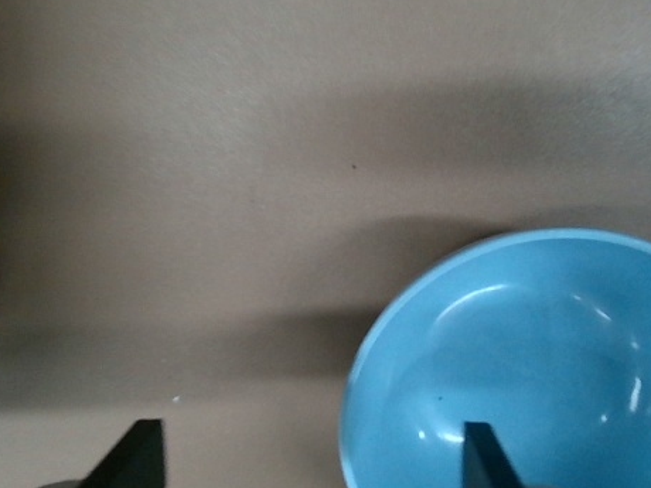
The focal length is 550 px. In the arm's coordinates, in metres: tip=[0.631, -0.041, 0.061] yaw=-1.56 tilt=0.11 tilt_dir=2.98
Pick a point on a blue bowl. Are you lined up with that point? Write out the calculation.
Blue bowl: at (571, 374)
Where the gripper would land: (324, 376)
Offset right in the picture ~ 0.096 m
Offset up in the picture ~ 0.003 m
Picture right, in the arm's axes = (cos(yaw), sin(yaw)) = (cos(-1.56), sin(-1.56)) = (0.011, -1.000)
Picture up, in the arm's axes = (-sin(yaw), cos(yaw)) = (1.000, 0.011)
Move = offset right * picture right + offset up * picture up = 0.096 * (0.011, -1.000) + 0.003 * (1.000, 0.011) = (0.004, -0.096) m
New position = tip + move = (0.631, -0.041) + (0.004, -0.096) = (0.635, -0.137) m
Length of the move = sqrt(0.004**2 + (-0.096)**2) = 0.096 m
Lined up (within 0.02 m)? 0.096 >= 0.02, so no
